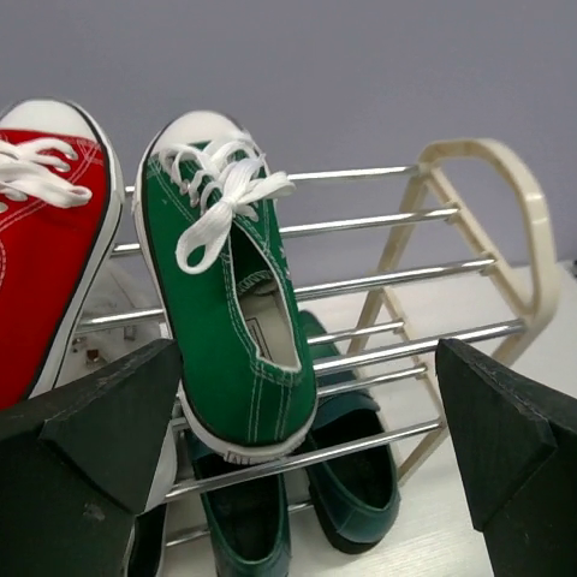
1. Project the centers of the dark green loafer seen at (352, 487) and the green canvas sneaker onto the image's horizontal axis. Which end of the resulting interval, right or left, comes from the dark green loafer?
right
2. Towing the dark green loafer and the green canvas sneaker away from the lens together, is the dark green loafer the trailing one?
no
3. If this photo were mirrored left-to-right, would the dark green loafer then appear to the left of the green canvas sneaker?
yes
4. If they were exactly equal in size, which would fill less of the frame: the green canvas sneaker or the dark green loafer?
the dark green loafer
5. Sweeping a ruler's edge top-to-bottom across the picture, which object does it meet first, the dark green loafer or the green canvas sneaker?
the green canvas sneaker
